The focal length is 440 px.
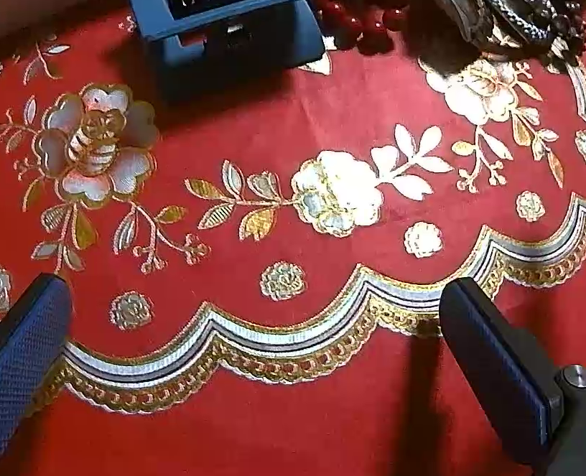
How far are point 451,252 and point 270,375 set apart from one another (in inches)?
2.61

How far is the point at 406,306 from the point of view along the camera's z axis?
12.8 cm

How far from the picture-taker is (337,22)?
155 millimetres

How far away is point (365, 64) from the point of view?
156mm

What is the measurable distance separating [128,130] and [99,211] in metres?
0.030

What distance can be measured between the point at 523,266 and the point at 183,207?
0.370ft

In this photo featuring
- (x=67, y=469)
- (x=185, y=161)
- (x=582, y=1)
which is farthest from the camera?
(x=582, y=1)

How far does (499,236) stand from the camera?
0.137 m

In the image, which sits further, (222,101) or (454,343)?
(222,101)

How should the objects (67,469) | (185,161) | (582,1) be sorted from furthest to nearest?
(582,1), (185,161), (67,469)

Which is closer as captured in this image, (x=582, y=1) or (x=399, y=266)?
(x=399, y=266)

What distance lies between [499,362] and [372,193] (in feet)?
0.231

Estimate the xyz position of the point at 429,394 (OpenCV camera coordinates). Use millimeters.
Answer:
(40, 47, 120)

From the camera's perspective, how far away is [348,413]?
11.7cm

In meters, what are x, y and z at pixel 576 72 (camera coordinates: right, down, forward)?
(0.135, -0.070, 0.166)

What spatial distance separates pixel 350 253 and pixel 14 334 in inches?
3.69

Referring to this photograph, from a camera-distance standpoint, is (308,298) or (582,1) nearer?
(308,298)

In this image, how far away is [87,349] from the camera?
0.380 feet

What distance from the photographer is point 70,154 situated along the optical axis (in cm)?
13.4

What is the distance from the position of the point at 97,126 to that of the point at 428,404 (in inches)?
5.47

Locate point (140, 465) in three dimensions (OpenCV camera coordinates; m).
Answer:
(-0.040, 0.065, 0.107)

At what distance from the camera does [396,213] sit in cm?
13.7

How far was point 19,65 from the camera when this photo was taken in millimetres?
145
